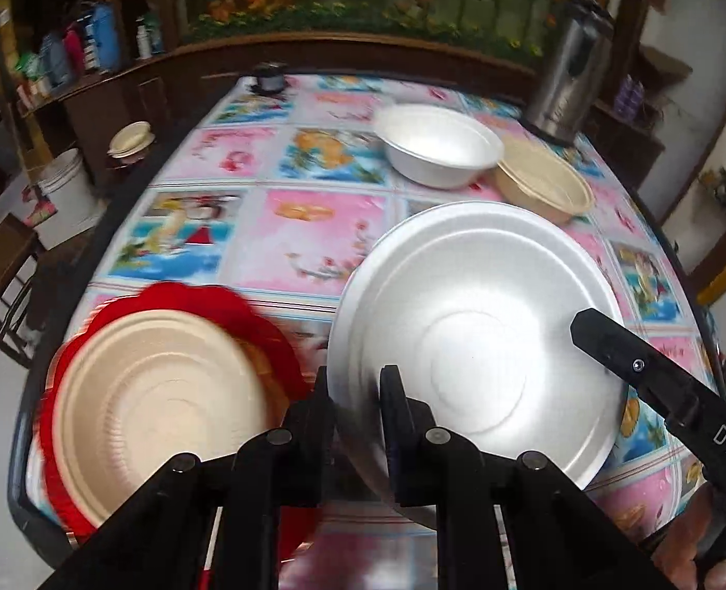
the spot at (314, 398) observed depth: 98 millimeters
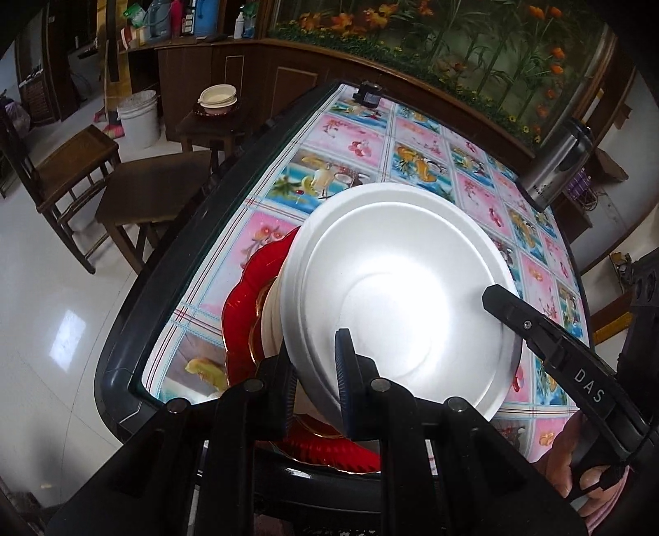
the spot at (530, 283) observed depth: 330 millimeters
